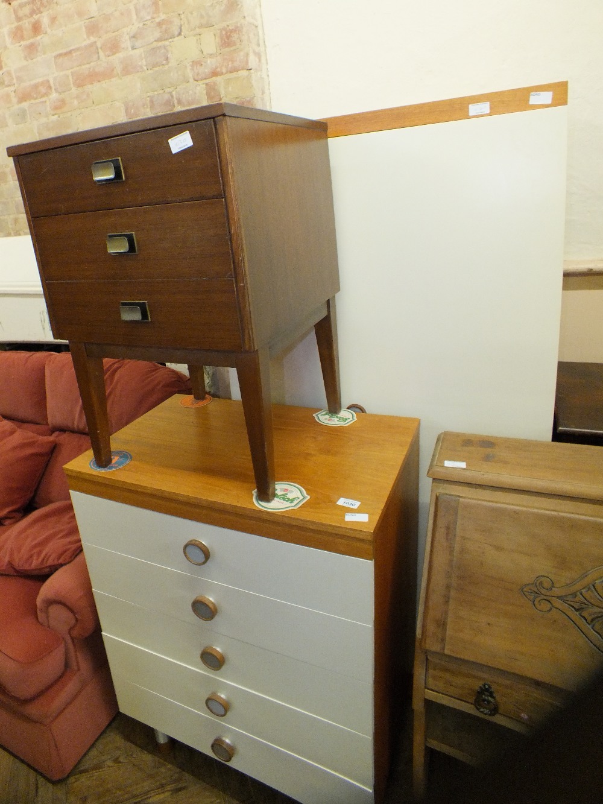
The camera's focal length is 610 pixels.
<question>Estimate which is larger: the teak side panel @ (x=279, y=222) or the wooden top panel @ (x=224, y=471).</question>
<answer>the wooden top panel</answer>
<question>Can you tell how far the wooden top panel @ (x=224, y=471) is from the camera, in feet?</question>
<answer>4.9 ft</answer>
<question>What's the span of the drawer front @ (x=233, y=557) along its longest direction, in feet?</question>
<answer>2.3 ft</answer>
